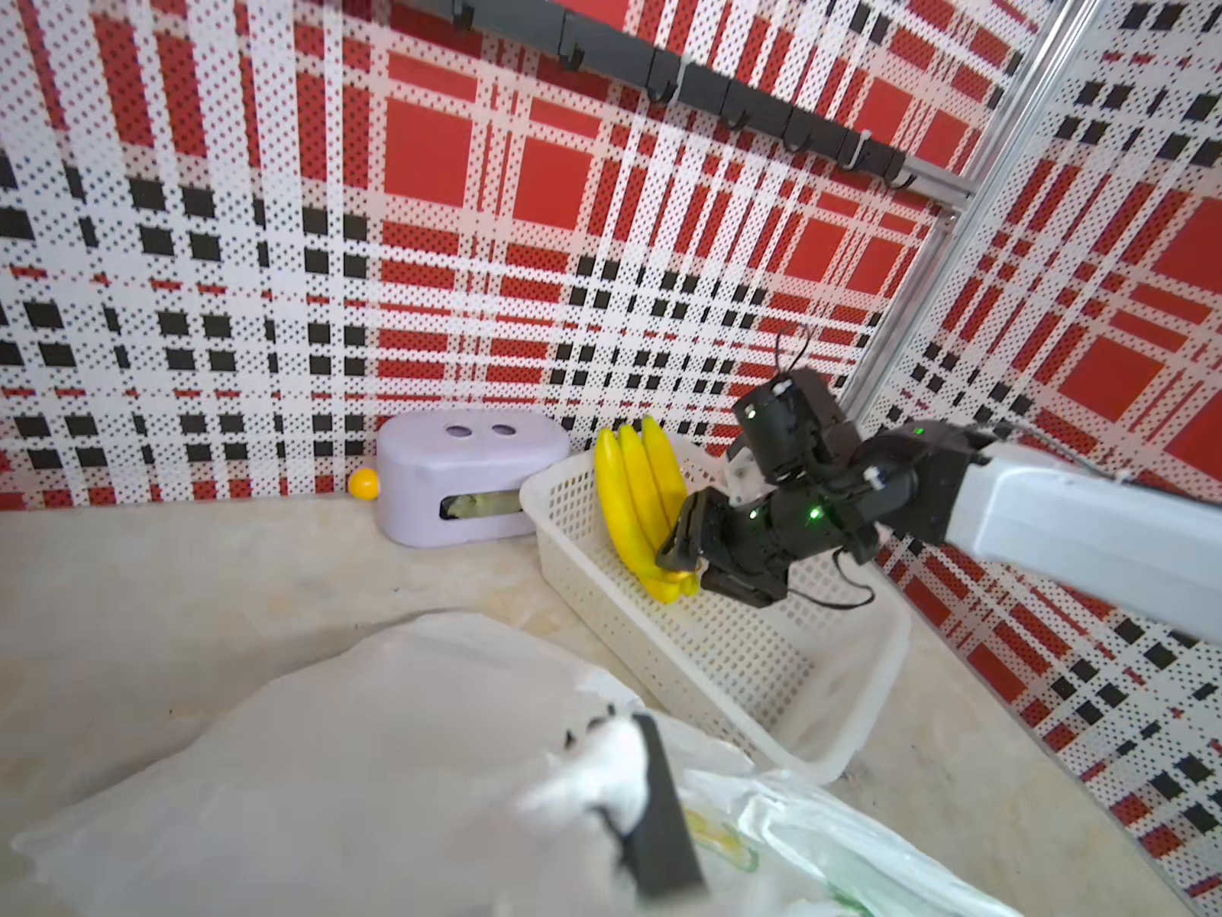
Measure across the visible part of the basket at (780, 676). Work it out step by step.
True span ≈ 33.0 cm
Edge pixels: (540, 552), (886, 697)
Span in the image = sqrt((886 - 540)^2 + (697 - 552)^2) = 375 px
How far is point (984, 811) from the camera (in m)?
0.492
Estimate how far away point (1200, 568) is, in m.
0.230
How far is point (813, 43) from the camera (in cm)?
51.1
